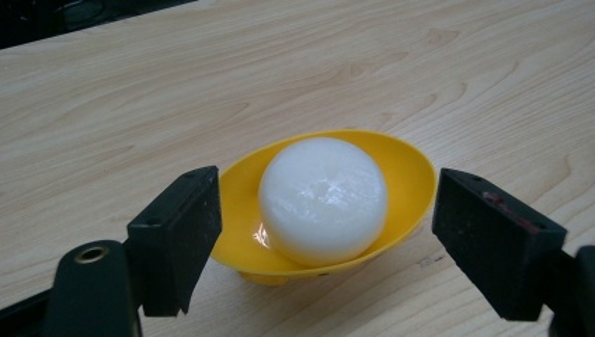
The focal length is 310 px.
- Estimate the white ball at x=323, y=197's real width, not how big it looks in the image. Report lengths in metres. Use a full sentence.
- The white ball at x=323, y=197 is roughly 0.063m across.
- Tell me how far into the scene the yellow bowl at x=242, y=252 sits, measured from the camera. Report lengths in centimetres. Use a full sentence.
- The estimated depth of the yellow bowl at x=242, y=252 from the camera is 15.8cm.
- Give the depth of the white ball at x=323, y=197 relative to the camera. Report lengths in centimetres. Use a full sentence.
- The camera sees the white ball at x=323, y=197 at a depth of 14.5cm.
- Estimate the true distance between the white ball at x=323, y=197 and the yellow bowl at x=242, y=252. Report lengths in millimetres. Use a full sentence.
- A string stretched from the white ball at x=323, y=197 to the yellow bowl at x=242, y=252 would measure 52mm.
